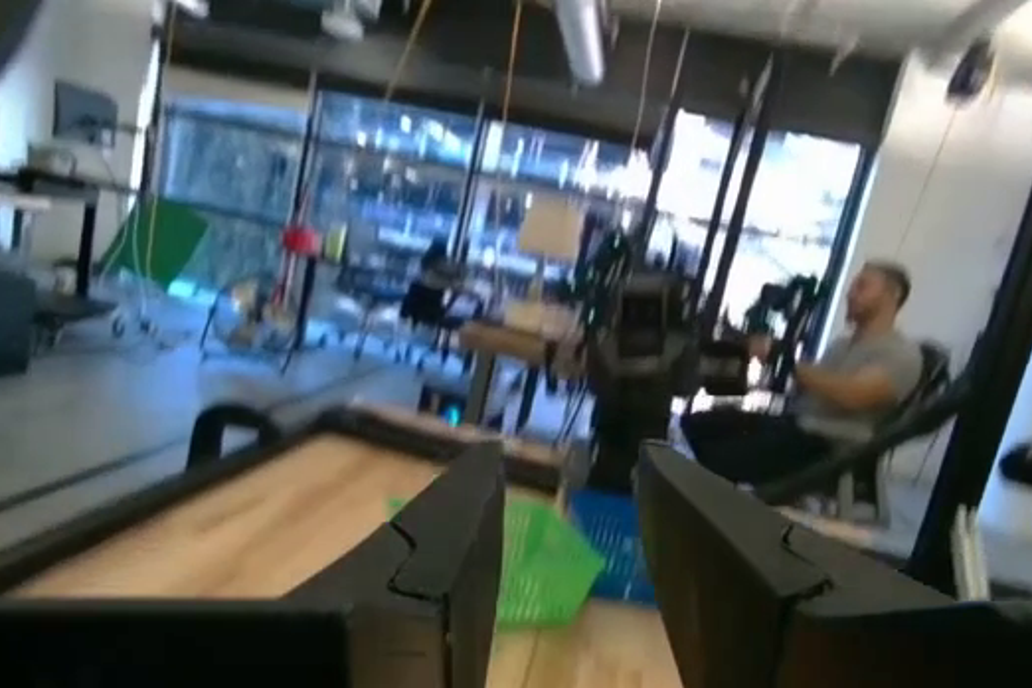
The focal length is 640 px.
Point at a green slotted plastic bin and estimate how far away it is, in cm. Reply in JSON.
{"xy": [554, 564], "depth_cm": 50.5}
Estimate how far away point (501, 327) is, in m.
2.238
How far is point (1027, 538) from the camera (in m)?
3.704
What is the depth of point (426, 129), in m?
4.624
